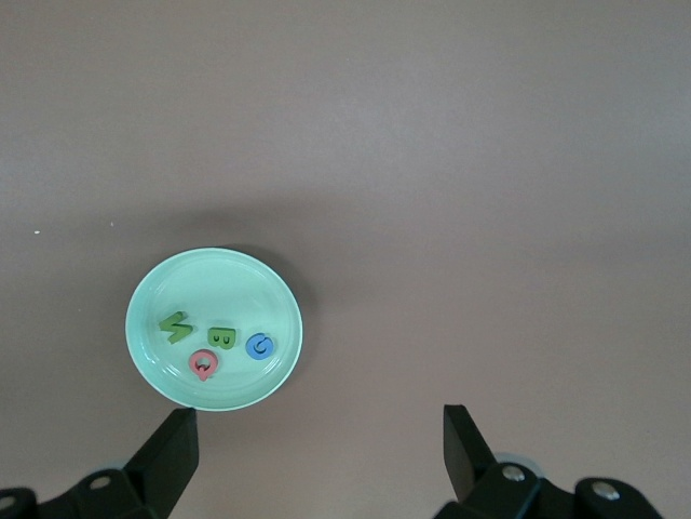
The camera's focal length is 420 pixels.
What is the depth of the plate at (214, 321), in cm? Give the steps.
Physical size ≈ 19.7 cm
Edges: (125, 329), (301, 329)
Size in the image = 301 - 125 = 176 px
Depth = focal length · physical size / size in the image = 420 · 19.7 / 176 = 47.0 cm
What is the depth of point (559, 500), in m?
0.100
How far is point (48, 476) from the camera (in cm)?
52.2
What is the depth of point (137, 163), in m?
0.456
